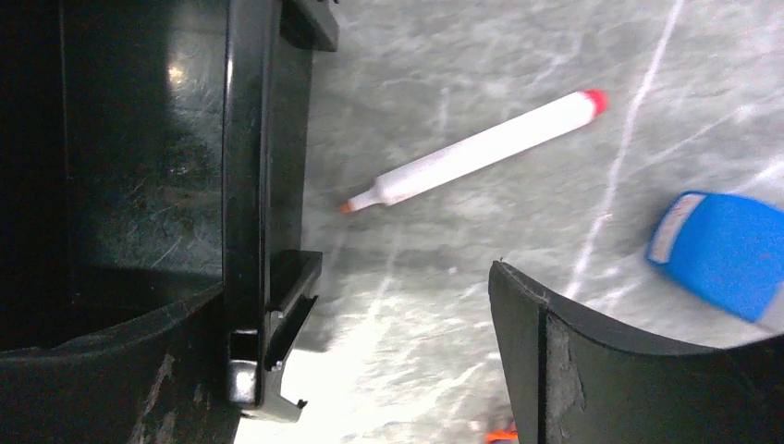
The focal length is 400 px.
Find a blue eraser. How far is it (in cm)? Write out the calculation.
Pixel: (716, 242)
Endpoints: (709, 301), (757, 201)
Span in pixels = sqrt((757 - 709)^2 + (301 - 201)^2) = 111 px
Physical span ≈ 4.1 cm
Distance = focal length * physical span / span in pixels = 400 * 4.1 / 111 = 14.8 cm
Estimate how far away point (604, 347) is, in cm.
6.7
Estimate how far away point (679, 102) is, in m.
0.160
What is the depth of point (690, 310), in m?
0.174
